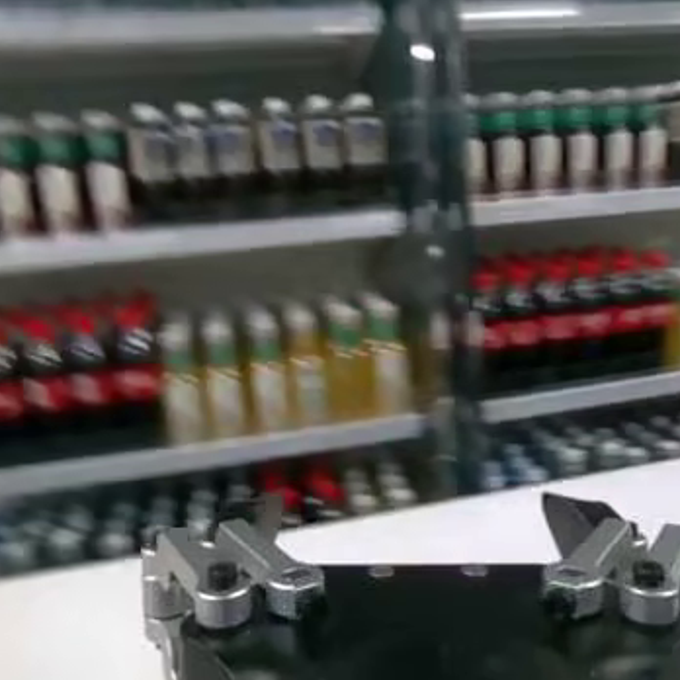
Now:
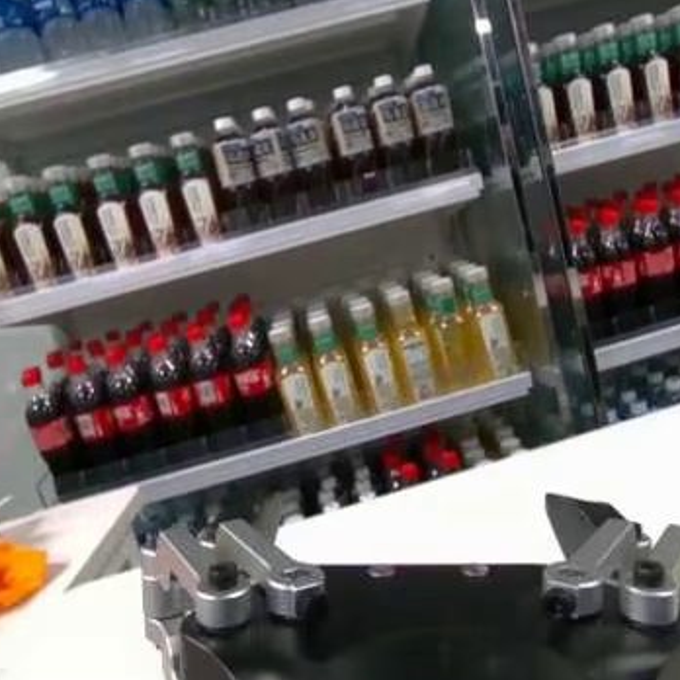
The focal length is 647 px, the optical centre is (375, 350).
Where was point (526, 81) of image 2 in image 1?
[459, 129]
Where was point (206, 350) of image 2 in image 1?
[93, 343]
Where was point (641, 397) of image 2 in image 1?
[524, 453]
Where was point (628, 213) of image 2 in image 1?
[537, 275]
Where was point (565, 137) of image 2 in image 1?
[489, 191]
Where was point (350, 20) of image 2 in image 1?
[297, 35]
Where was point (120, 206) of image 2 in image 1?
[20, 178]
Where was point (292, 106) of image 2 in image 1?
[222, 108]
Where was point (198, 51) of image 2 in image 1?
[132, 34]
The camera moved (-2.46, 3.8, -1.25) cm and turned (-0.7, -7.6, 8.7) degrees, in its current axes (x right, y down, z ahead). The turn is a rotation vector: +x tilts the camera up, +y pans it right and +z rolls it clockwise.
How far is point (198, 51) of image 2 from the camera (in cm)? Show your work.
In image 1: (132, 34)
Lens distortion: small
Without the rotation = (132, 34) rotated by (0.7, 7.6, -8.7) degrees = (181, 71)
Parallax in y = 71 - 51 = 20 px
Pixels from centre = 71 - 350 = -279 px
Depth = (focal length × move down - pixels from centre × move ahead) / parallax = (647 × 3.8 - (-279) × (-1.25)) / 20 = (2458.6 - 348.75) / 20 = 2109.85 / 20 = 105.5 cm
